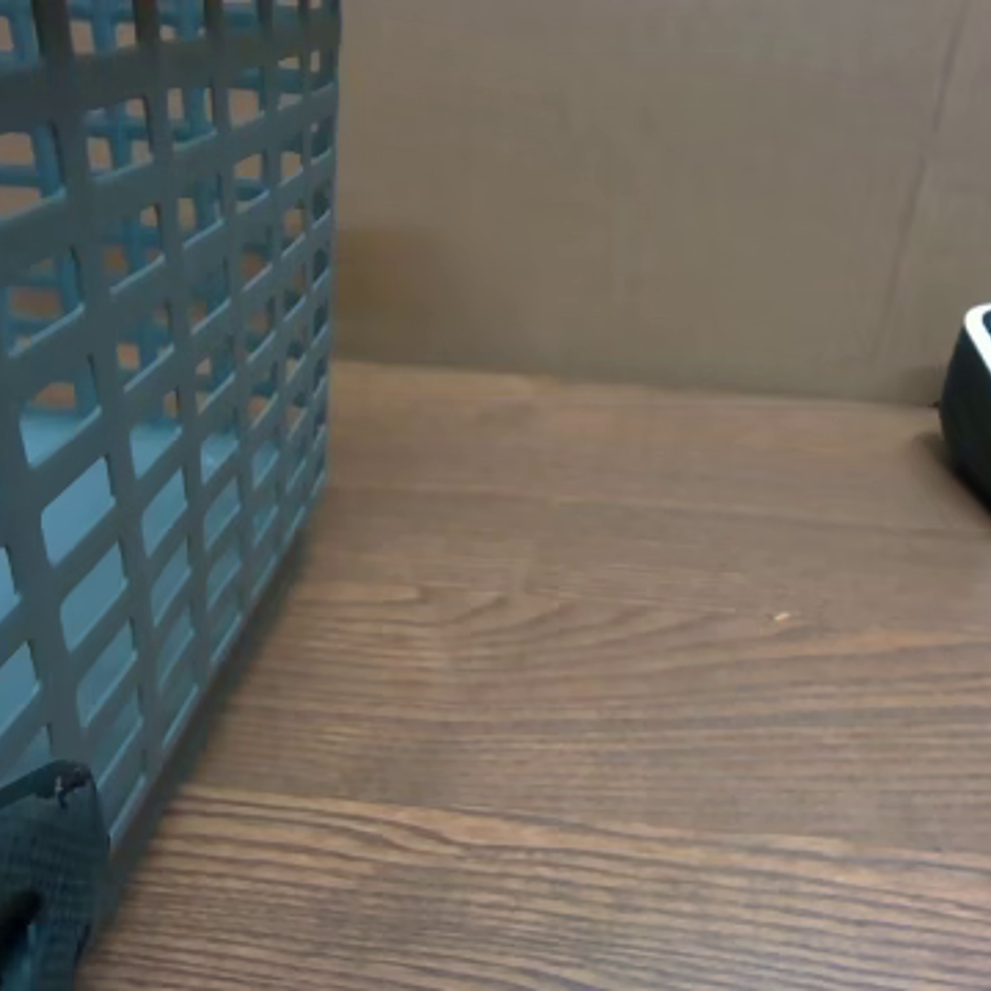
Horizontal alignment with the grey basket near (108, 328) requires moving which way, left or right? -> Left.
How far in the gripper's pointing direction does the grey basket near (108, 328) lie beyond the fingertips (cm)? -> About 11.3 centimeters.
